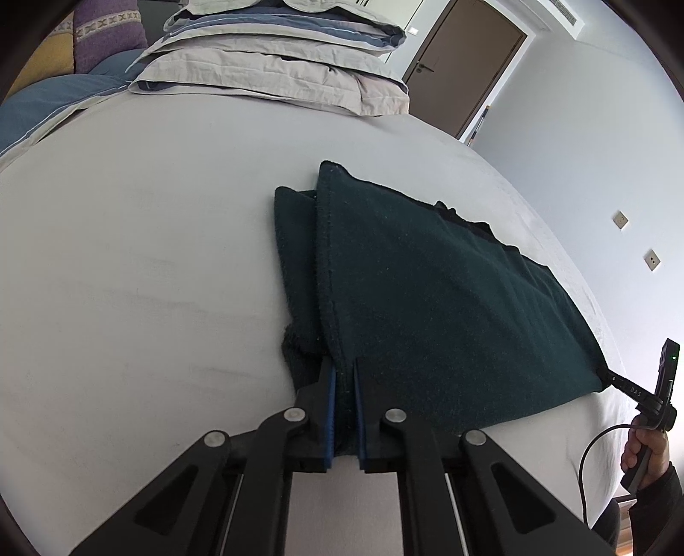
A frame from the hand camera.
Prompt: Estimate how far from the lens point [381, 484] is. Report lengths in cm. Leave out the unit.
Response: 10.5

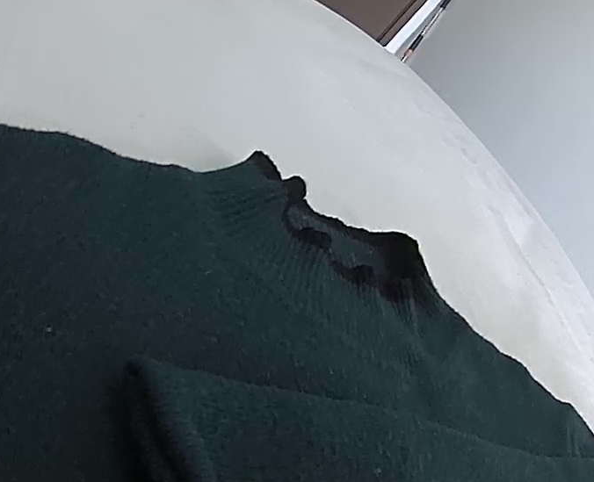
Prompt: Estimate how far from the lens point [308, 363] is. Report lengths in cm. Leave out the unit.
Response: 15.9

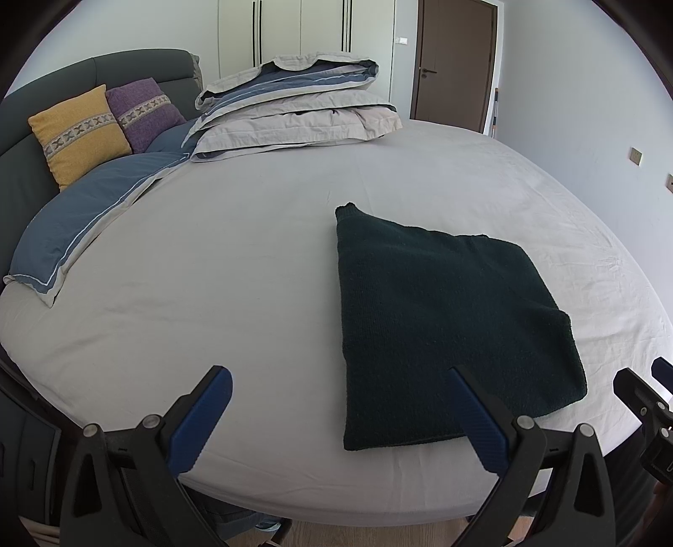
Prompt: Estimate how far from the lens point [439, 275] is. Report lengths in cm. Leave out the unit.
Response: 25.6

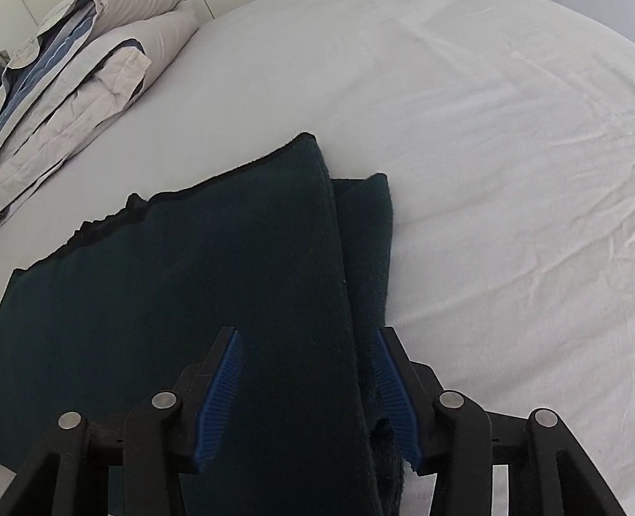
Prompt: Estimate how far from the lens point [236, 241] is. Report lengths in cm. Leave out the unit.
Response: 20.8

